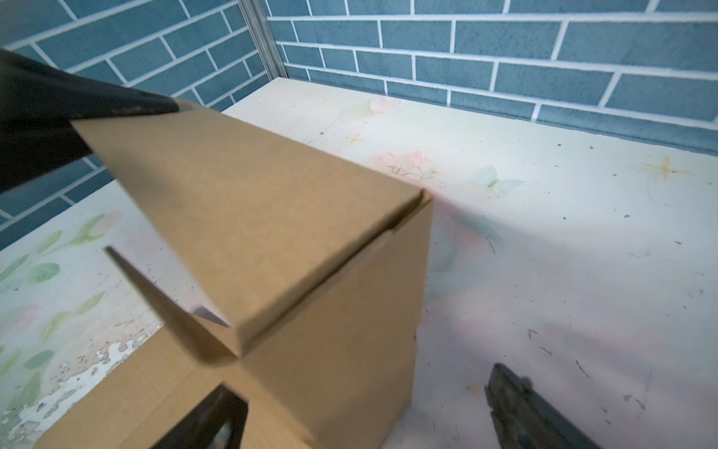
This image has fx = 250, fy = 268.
Prompt: how far away is the flowered table seen at [544, 233] from the point at [210, 57]
Use millimetres.
Response: Approximately 650 millimetres.

Prompt: Say the depth of the flowered table seen at [544, 233]. Use millimetres.
Response: Approximately 222 millimetres.

Prompt: From this vantage point, how far off is the point at [510, 155] in millimetres?
Response: Approximately 287 millimetres.

Prompt: How far is the point at [606, 85] from me, looking through this camera in millimetres?
Response: Approximately 282 millimetres.

Prompt: Which one is deeper in the image, the point at [536, 342] or the point at [210, 57]?
Response: The point at [210, 57].

